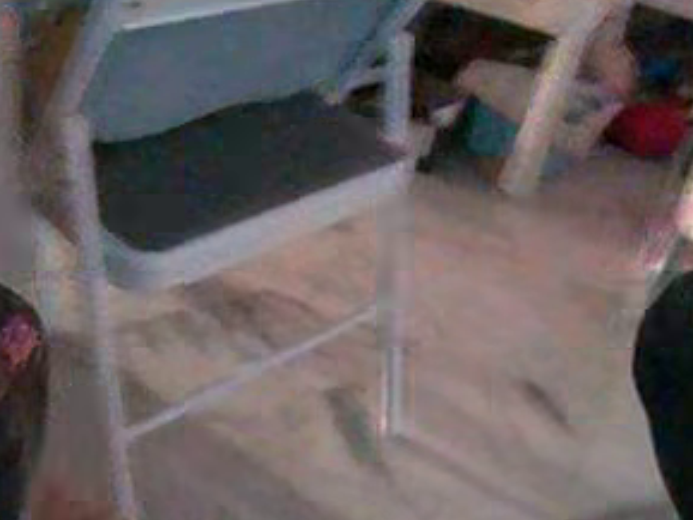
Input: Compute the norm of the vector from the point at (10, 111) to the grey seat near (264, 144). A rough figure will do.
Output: They're about 438 millimeters apart.
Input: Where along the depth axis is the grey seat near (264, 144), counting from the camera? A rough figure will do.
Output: Its depth is about 961 millimeters.
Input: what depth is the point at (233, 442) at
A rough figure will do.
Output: It's about 1148 millimeters away.
